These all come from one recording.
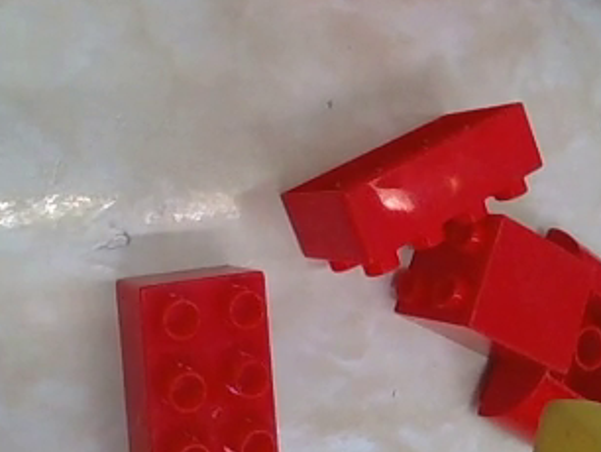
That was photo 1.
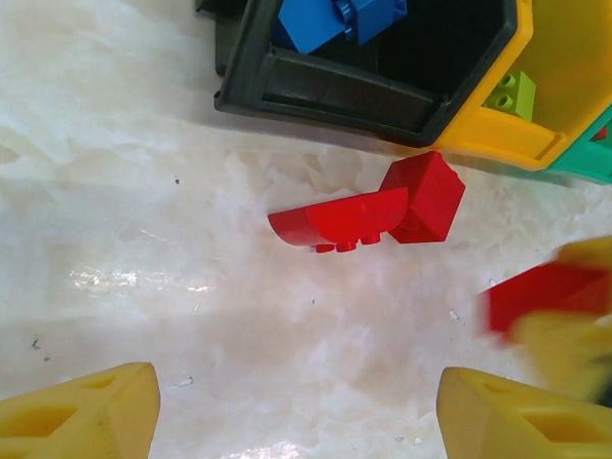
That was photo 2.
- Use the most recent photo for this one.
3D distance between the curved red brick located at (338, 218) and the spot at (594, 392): 10.8 cm.
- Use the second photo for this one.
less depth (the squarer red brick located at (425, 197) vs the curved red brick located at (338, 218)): The curved red brick.
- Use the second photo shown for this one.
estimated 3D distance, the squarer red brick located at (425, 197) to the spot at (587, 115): 13.7 cm.
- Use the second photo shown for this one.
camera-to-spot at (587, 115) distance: 25.8 cm.
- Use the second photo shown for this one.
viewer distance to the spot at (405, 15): 21.5 cm.
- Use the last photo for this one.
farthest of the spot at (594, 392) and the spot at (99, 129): The spot at (99, 129).
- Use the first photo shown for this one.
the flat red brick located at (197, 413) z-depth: 18.0 cm.
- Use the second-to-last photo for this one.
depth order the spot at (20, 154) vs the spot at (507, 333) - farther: The spot at (507, 333).
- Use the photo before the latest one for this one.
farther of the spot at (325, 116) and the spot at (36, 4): The spot at (325, 116).
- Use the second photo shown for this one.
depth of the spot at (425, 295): 25.3 cm.
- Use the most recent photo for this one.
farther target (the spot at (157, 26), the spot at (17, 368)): The spot at (157, 26).
